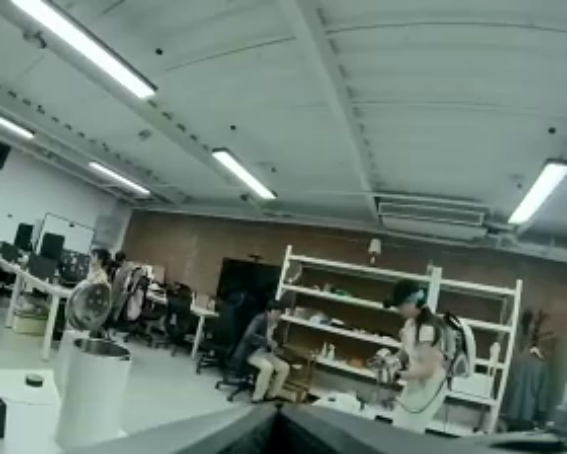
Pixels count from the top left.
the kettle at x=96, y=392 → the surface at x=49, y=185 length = 5.35 m.
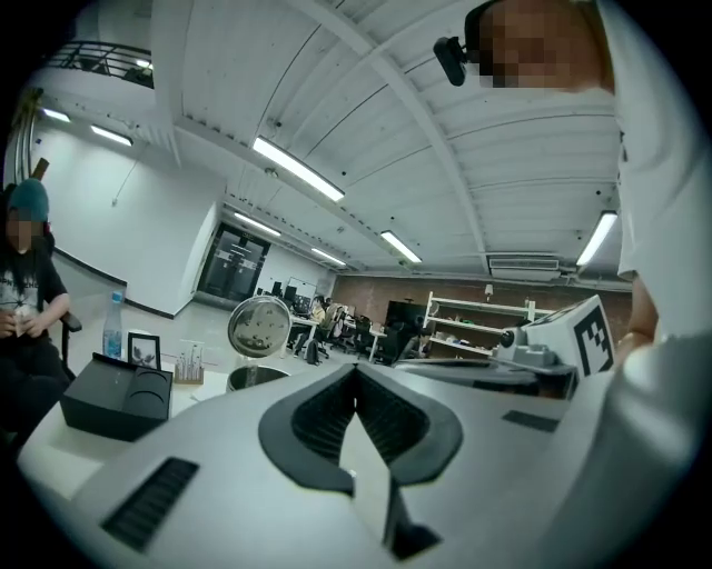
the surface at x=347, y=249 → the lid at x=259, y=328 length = 4.70 m.
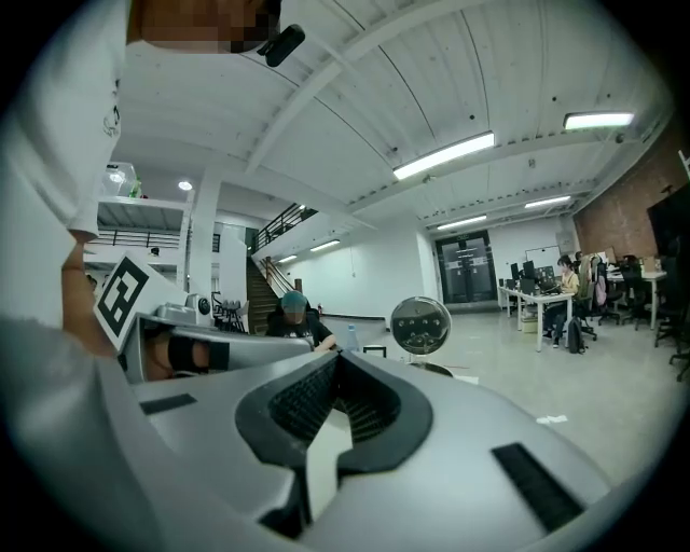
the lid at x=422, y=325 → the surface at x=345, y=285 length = 4.54 m.
